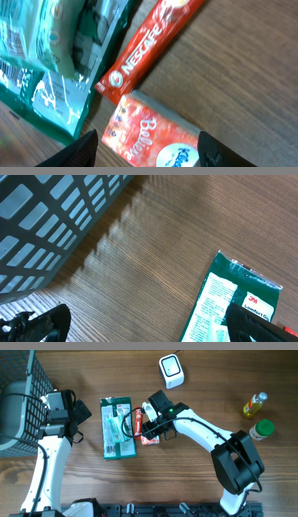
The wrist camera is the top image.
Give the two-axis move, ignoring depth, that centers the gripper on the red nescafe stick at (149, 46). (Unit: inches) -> The horizontal and vertical correction to target the red nescafe stick at (149, 46) is 0.0 inches to the right and 1.9 inches up.
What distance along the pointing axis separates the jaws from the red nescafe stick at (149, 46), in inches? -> Looking down the gripper's axis, the fingertips are behind the red nescafe stick at (149, 46) by 2.1 inches.
